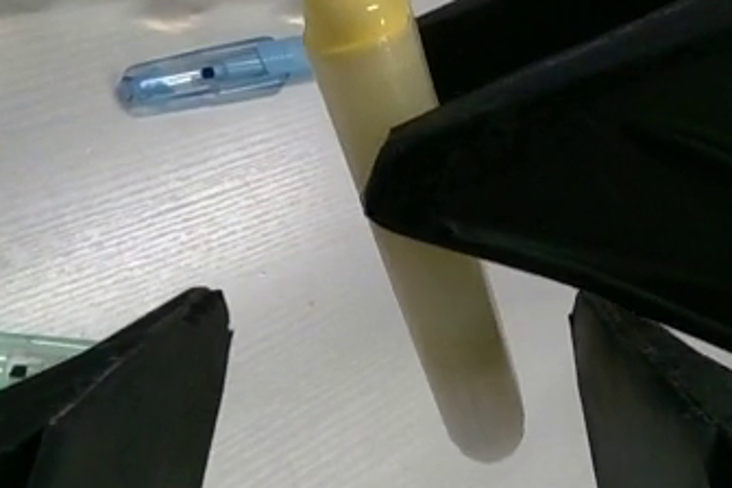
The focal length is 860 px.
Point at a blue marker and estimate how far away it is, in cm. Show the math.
Location: (247, 68)
Opposite edges: (208, 49), (218, 103)
Apparent size = √((218 − 208)² + (103 − 49)²) = 55 px
Real size ≈ 2.6 cm
Depth = focal length × real size / apparent size = 860 × 2.6 / 55 = 40.7 cm
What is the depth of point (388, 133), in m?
0.109
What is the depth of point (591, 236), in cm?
11.4
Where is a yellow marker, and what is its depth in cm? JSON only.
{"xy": [360, 22], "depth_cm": 10.2}
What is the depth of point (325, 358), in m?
0.397
